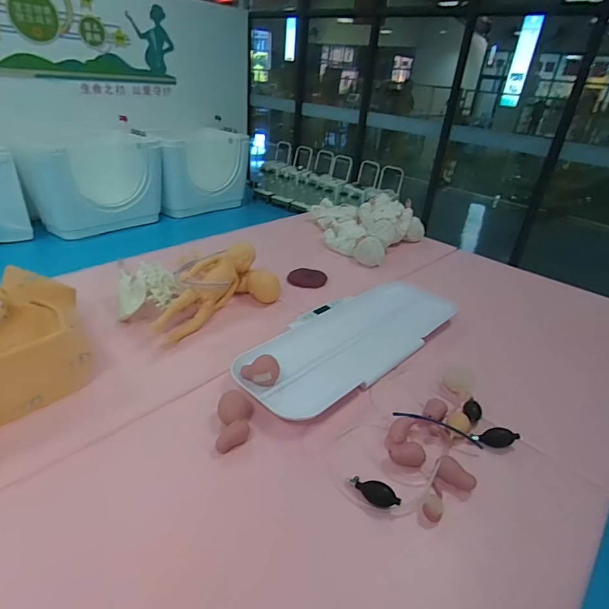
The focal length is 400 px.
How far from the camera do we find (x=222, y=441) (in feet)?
2.616

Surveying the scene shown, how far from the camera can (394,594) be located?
2.174 feet

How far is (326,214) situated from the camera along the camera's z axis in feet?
6.221

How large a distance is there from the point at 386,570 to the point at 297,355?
0.503 metres

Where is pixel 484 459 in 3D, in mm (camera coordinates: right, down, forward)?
(375, 322, 836)

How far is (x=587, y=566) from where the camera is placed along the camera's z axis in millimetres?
688

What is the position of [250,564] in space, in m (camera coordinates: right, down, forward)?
(-0.089, 0.429, 0.662)

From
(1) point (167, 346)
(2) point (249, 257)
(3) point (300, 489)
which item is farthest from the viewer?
(2) point (249, 257)

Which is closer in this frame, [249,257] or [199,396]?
[199,396]

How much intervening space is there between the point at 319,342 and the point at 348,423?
25.8cm

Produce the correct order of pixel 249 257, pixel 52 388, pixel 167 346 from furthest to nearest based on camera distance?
pixel 249 257, pixel 167 346, pixel 52 388

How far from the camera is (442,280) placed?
61.28 inches

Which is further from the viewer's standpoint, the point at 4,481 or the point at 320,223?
the point at 320,223

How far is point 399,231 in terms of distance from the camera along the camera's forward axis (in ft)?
5.687

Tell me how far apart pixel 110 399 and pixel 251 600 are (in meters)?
0.506

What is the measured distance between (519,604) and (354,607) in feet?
0.883

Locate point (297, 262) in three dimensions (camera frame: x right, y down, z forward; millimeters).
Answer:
(-27, -168, 1622)

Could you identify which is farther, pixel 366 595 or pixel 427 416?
pixel 427 416

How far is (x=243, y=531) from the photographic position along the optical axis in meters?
0.689

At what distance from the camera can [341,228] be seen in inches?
69.86

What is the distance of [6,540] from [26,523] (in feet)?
0.097

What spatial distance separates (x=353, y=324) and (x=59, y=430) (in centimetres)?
75.4

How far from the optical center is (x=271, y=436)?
0.827m
